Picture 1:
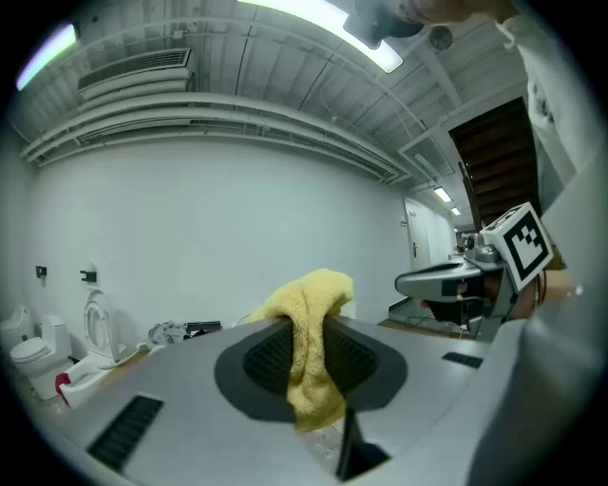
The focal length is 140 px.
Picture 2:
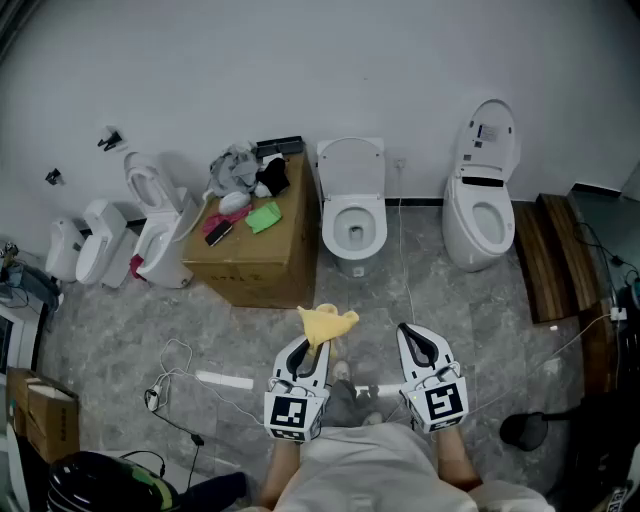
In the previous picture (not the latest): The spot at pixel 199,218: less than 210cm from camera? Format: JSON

{"value": true}

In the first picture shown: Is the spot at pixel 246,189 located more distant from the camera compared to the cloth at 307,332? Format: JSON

{"value": true}

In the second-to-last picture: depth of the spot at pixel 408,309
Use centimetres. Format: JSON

{"value_cm": 198.7}

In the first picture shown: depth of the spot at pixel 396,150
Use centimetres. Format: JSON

{"value_cm": 173.8}

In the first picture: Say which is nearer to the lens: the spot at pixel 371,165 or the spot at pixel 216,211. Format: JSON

{"value": "spot at pixel 216,211"}

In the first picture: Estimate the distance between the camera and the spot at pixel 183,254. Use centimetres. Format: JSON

{"value_cm": 95.4}

